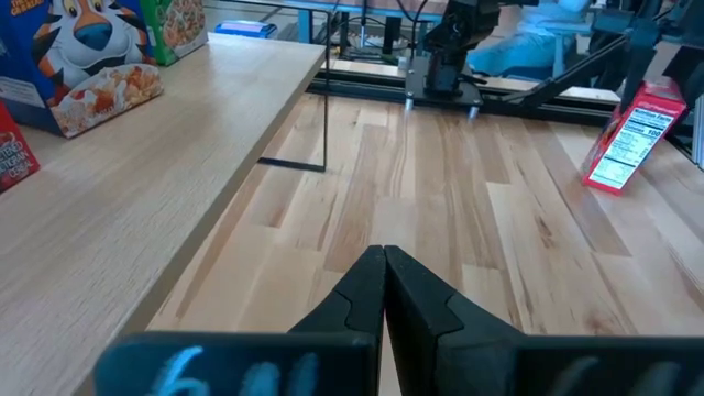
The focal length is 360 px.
camera to the spot at pixel (529, 283) distance pls -> About 324 millimeters.
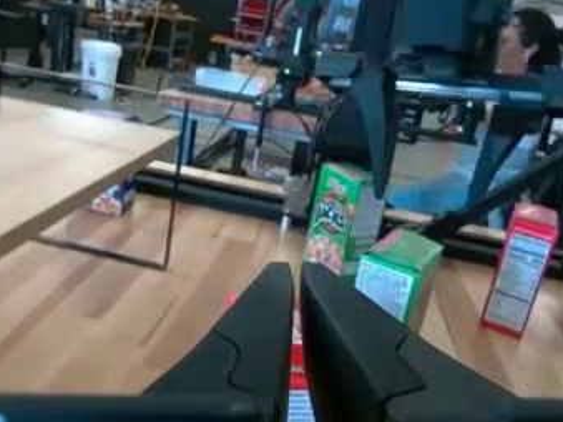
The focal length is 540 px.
camera to the spot at pixel (29, 216) distance pls -> About 269 millimeters.
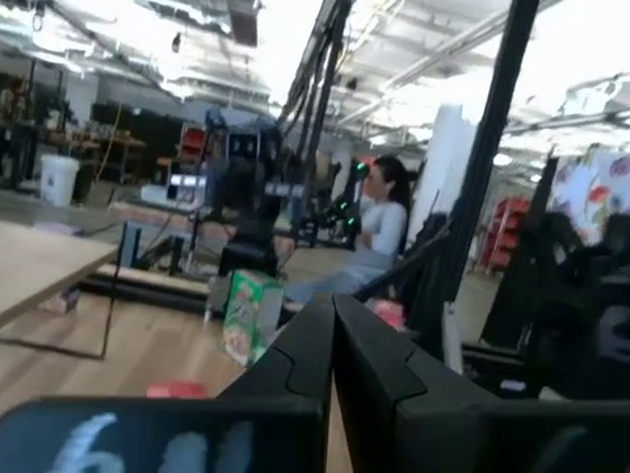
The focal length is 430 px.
camera to the spot at pixel (201, 380) distance pls -> About 533 millimeters.
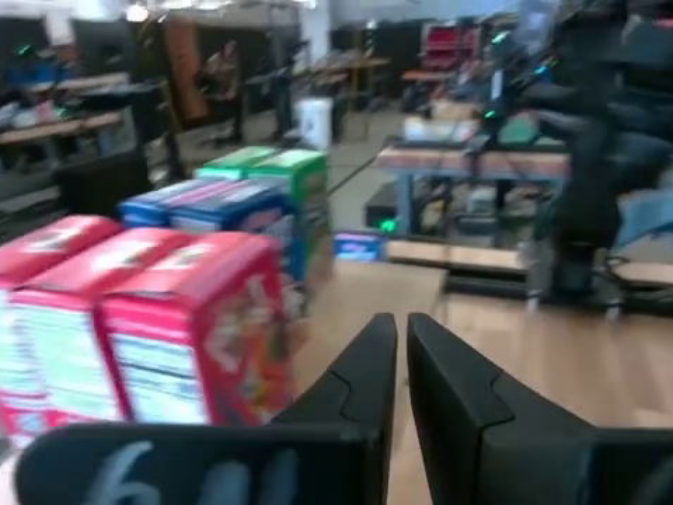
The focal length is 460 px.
camera to the spot at pixel (505, 170) distance pls -> About 1683 millimeters.
